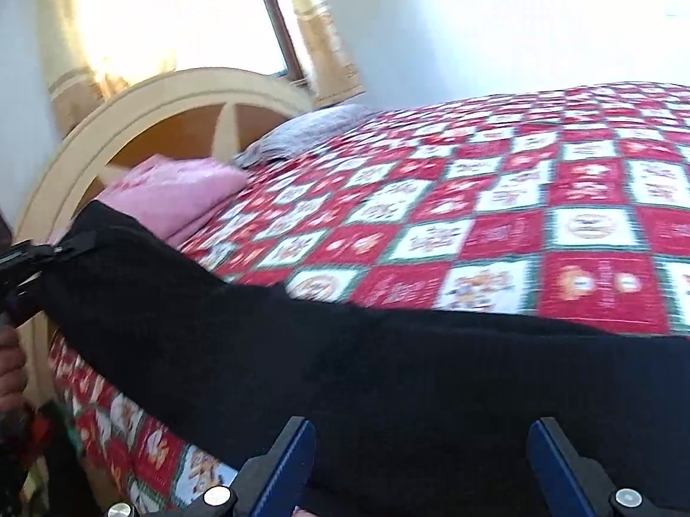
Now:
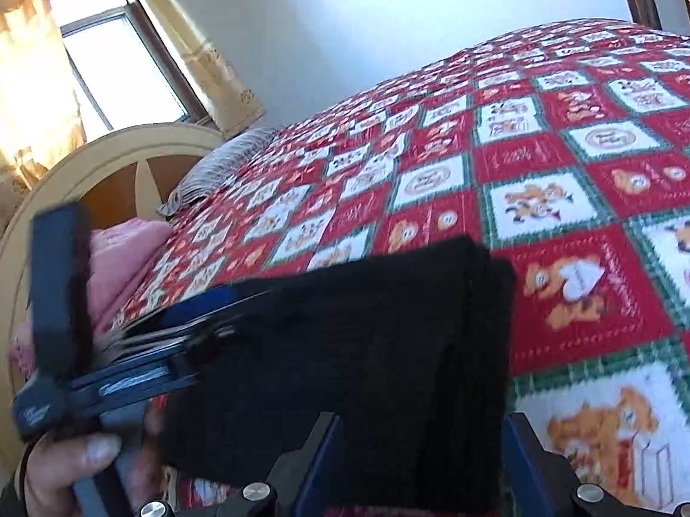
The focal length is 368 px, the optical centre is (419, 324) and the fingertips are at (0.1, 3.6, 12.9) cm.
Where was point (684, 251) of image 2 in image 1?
out of view
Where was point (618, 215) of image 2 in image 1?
out of view
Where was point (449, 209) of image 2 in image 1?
[627, 270]
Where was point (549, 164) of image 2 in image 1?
out of view
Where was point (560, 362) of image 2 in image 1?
out of view
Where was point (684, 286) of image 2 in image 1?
out of view
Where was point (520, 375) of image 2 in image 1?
out of view
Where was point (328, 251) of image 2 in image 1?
[474, 269]
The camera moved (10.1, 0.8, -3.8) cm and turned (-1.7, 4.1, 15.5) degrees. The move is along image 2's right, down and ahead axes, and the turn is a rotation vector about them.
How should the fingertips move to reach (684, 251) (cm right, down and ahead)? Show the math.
Same point in image 1: out of view, so can't triangulate
Depth by eye ≈ 16.6 cm
Right of the camera ≈ 15.0 cm
Down from the camera ≈ -4.1 cm
From the fingertips = (right, down, depth) - fingertips = (15.0, -4.1, 16.6) - (0.1, 3.6, 12.9) = (14.9, -7.7, 3.7) cm
If I closed now, would that point be between the fingertips? no
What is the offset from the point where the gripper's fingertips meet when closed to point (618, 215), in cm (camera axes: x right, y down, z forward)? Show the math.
Same point in image 1: out of view, so can't triangulate
Depth by eye ≈ 21.3 cm
Right of the camera ≈ 13.3 cm
Down from the camera ≈ -7.3 cm
From the fingertips = (right, down, depth) - fingertips = (13.3, -7.3, 21.3) - (0.1, 3.6, 12.9) = (13.2, -10.9, 8.4) cm
If I closed now, would that point be between the fingertips? no
